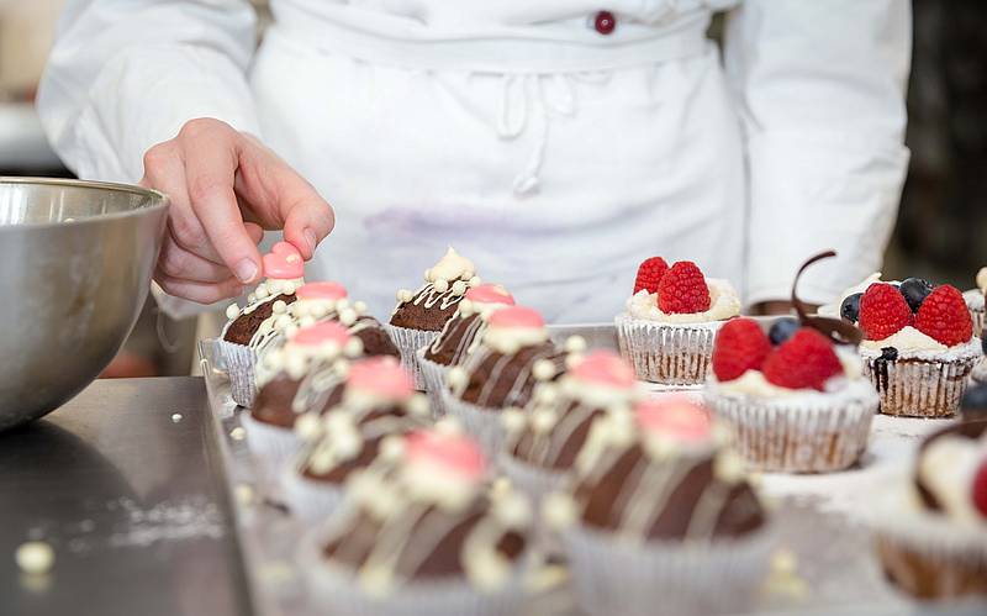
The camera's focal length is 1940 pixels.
How far back from the lens is the raspberry located at [802, 362]?
=> 0.799 m
Can you estimate how wide the raspberry located at [802, 362] actually is?
=> 0.024 m
Length of the white paper cupcake liner located at [798, 430] (longest side)?
=> 0.064 m
distance from camera to the white paper cupcake liner located at [798, 430]?
=> 0.797 m
Quick one: depth of the chocolate muffin located at [502, 373]?
=> 0.788 m
